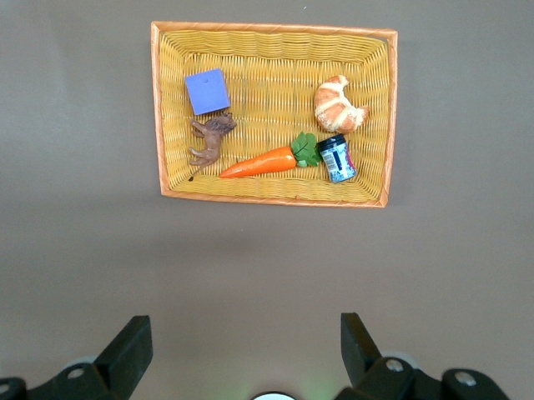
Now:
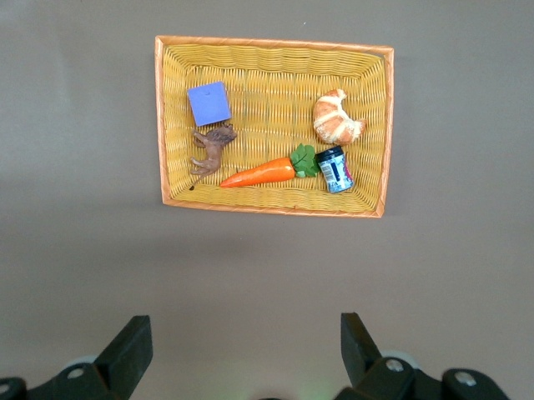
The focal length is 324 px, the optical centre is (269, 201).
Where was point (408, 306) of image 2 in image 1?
[413, 298]
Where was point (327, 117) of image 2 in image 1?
[329, 104]
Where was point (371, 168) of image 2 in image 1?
[374, 157]
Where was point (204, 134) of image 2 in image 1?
[202, 123]
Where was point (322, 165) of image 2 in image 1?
[324, 154]
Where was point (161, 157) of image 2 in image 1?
[159, 146]
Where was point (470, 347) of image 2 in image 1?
[476, 339]
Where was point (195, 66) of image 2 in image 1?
[193, 53]
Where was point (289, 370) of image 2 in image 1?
[292, 363]
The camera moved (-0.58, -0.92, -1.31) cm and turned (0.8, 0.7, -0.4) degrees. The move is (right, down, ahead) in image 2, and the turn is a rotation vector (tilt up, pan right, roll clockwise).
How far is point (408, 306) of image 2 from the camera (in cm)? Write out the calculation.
Match in image 1: (413, 298)
Lens distortion: small
Corrected for the turn = (413, 298) rotated by (-0.8, -0.7, 0.4) degrees = (408, 303)
Shift in y = 303 − 306 = -3 px, too small to triangulate
Depth ≈ 64.7 cm
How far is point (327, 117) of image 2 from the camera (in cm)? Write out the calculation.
Match in image 1: (329, 104)
Lens distortion: small
Corrected for the turn = (329, 104) rotated by (-0.8, -0.7, 0.4) degrees = (325, 110)
Shift in y = 110 − 117 = -7 px, too small to triangulate
Depth ≈ 55.7 cm
